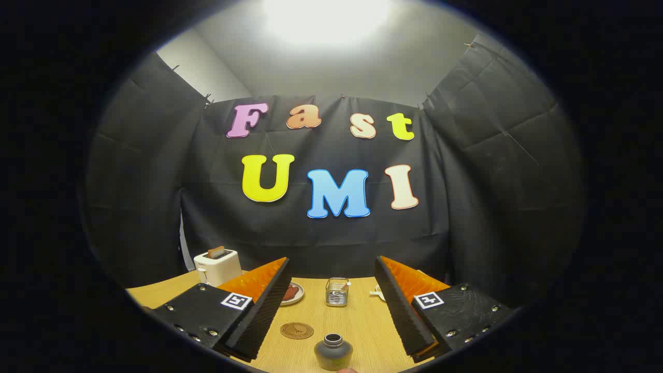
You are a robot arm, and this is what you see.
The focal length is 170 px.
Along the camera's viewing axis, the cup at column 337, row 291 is 47.2 centimetres out.
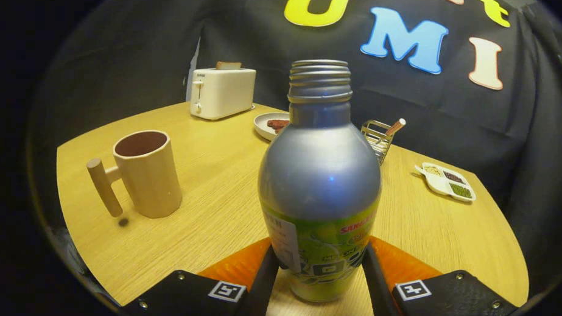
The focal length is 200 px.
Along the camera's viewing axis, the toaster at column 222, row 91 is 57.5 centimetres out.
